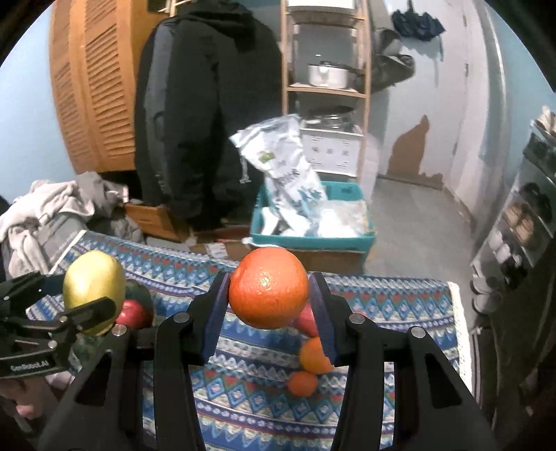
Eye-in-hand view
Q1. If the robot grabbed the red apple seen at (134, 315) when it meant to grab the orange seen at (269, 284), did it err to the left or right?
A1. left

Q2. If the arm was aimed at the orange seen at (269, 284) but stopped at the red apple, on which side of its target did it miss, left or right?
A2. left

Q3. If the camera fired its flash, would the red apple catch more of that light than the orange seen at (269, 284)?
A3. no

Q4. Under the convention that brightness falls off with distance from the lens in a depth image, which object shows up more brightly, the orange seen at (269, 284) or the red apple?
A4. the orange

